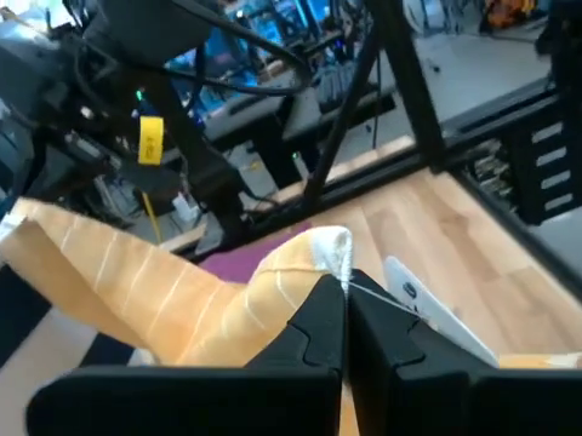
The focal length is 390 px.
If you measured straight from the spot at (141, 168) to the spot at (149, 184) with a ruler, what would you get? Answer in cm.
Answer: 1.4
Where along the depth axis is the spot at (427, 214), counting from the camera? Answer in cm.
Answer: 53.1
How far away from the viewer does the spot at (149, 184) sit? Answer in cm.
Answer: 29.5
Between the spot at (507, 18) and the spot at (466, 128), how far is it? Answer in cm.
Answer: 458.5
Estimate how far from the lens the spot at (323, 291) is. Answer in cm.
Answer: 8.8
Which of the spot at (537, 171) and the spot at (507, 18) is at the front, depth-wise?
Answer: spot at (537, 171)
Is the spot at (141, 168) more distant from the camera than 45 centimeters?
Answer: no
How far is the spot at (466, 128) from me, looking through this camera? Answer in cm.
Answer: 68.6
